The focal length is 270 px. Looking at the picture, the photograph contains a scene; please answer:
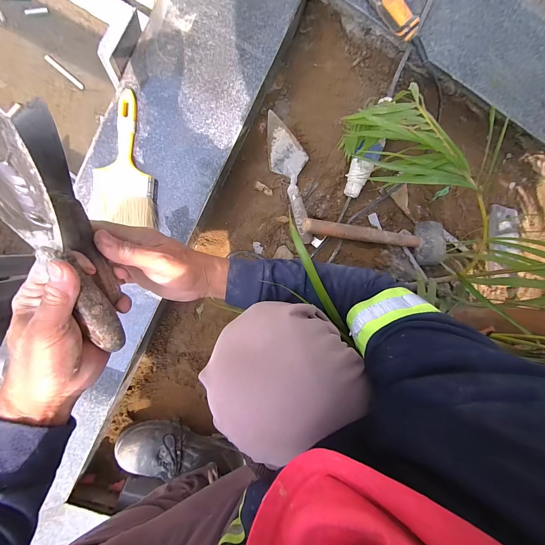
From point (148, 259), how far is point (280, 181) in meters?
0.410

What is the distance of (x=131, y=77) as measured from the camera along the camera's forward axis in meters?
0.462

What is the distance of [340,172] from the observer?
614mm

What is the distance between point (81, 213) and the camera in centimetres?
23.1

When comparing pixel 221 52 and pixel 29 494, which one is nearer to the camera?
pixel 29 494

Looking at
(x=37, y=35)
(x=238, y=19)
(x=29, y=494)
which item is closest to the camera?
(x=29, y=494)

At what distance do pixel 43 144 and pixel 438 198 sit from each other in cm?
74.1

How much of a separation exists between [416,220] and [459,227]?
120 mm

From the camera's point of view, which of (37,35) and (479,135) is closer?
(479,135)

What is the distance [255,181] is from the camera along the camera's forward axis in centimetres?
59.0

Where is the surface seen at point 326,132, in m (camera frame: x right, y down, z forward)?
(0.122, -0.314, 0.599)

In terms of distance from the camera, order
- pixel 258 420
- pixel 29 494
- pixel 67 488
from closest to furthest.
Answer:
1. pixel 258 420
2. pixel 29 494
3. pixel 67 488

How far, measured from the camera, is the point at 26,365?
201 millimetres

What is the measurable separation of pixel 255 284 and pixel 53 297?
7.34 inches

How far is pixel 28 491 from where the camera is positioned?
8.43 inches

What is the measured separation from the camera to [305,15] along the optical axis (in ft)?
1.857

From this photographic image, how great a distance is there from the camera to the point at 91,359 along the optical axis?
0.243 metres

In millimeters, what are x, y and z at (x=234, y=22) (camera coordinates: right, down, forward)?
(-68, -447, 475)

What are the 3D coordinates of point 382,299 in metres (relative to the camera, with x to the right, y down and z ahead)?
(0.123, 0.030, 0.299)

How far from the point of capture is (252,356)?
0.669 ft

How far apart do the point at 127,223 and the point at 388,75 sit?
0.639 m

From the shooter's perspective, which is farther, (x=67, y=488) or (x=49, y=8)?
(x=49, y=8)

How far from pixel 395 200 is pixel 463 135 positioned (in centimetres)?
23.2
